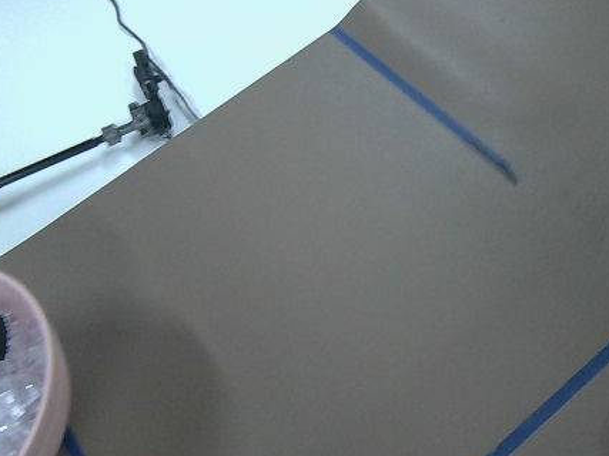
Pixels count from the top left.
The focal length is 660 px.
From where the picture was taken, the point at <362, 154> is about 23.1 inches away.
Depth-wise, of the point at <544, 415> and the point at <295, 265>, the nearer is the point at <544, 415>.
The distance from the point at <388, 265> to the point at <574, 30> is 11.7 inches.
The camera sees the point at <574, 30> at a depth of 24.3 inches.
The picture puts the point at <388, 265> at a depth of 20.8 inches.
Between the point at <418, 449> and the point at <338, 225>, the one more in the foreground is the point at <418, 449>.
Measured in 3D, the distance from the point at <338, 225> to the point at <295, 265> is 2.0 inches.
